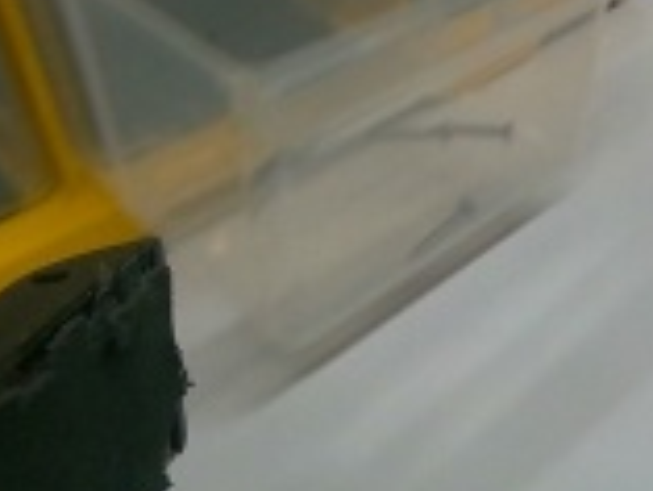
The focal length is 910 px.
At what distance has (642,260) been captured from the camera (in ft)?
0.881

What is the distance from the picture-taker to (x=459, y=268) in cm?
27.4

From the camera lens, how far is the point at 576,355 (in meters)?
0.244

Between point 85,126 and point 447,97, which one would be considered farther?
point 85,126

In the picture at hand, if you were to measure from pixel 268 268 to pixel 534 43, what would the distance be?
0.083 meters

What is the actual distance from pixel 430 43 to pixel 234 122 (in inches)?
1.76

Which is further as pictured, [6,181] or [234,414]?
[6,181]

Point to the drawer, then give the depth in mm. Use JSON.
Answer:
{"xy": [338, 60], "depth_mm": 179}

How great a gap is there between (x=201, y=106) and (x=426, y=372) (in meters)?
0.100

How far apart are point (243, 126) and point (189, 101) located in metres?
0.019

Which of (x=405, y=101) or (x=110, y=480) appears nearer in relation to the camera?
(x=110, y=480)

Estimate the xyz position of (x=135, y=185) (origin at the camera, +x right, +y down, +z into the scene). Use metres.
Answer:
(-0.046, -0.015, 0.243)

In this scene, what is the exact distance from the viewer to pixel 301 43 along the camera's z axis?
26.7 cm

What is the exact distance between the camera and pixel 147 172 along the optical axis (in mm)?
231

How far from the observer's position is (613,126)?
319 mm

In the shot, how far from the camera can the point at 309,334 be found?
0.748ft

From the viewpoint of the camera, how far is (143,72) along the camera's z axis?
198mm

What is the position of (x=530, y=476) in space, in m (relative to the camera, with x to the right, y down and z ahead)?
(0.050, 0.057, 0.218)
